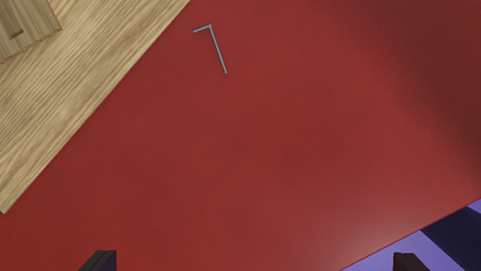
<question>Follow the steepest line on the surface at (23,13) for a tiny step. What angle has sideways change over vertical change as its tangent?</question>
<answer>Around 90 degrees.</answer>
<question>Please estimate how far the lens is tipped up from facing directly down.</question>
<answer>Around 7 degrees.</answer>
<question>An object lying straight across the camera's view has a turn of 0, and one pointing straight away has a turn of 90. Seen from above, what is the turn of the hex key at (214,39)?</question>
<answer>Around 71 degrees.</answer>
